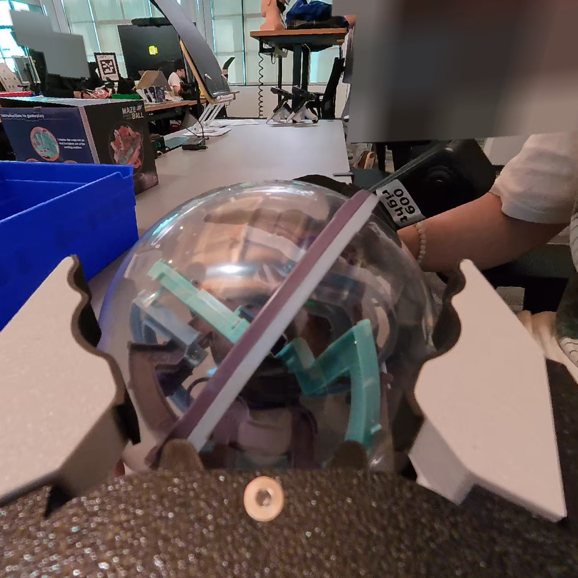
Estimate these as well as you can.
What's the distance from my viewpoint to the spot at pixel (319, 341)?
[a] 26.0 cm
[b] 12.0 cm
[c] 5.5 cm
b

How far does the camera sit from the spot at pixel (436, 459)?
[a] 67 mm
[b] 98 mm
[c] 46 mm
a

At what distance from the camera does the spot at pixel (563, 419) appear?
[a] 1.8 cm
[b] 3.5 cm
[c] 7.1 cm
c

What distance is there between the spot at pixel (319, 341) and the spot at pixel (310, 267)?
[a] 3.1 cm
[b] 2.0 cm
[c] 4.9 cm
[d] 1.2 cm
a

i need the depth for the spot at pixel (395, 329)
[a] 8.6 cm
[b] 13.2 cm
b

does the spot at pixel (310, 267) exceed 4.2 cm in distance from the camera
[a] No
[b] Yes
b

